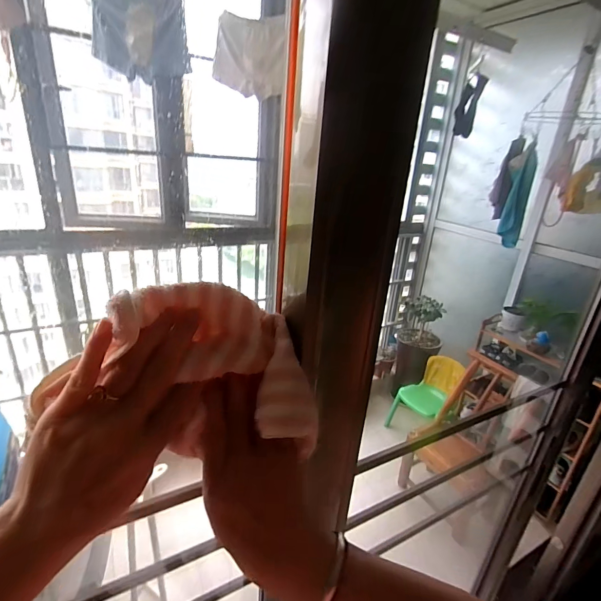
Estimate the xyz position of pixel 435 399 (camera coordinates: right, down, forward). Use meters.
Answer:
(0.777, 0.572, 2.067)

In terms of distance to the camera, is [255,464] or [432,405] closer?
[255,464]

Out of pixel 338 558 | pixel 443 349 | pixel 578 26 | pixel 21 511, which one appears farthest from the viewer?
pixel 443 349

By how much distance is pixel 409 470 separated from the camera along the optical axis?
71.55 inches

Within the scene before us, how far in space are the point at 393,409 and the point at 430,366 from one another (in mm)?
361

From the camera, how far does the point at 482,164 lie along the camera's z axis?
207.7cm

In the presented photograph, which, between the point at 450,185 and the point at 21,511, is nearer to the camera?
the point at 21,511

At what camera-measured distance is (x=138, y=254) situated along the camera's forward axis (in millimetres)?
1686

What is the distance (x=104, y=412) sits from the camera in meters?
0.232

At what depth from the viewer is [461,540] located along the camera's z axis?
1.594 m

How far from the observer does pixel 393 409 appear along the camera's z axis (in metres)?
2.275

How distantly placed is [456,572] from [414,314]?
1357 millimetres

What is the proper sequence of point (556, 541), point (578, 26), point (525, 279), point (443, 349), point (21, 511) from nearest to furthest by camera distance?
point (21, 511) < point (556, 541) < point (578, 26) < point (525, 279) < point (443, 349)

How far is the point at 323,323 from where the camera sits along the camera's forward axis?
0.282m

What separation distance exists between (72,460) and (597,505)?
5.049ft

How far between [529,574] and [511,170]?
1.579 metres

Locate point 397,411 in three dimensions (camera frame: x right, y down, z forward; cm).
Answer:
(60.2, 69.0, 223.1)

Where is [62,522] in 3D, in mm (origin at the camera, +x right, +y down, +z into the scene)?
(-146, 136, 219)

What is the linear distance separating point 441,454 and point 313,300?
1.801 meters

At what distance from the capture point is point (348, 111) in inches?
9.19

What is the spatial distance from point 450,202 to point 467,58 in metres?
0.773

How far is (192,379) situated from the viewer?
269 millimetres

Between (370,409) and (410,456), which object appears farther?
(370,409)
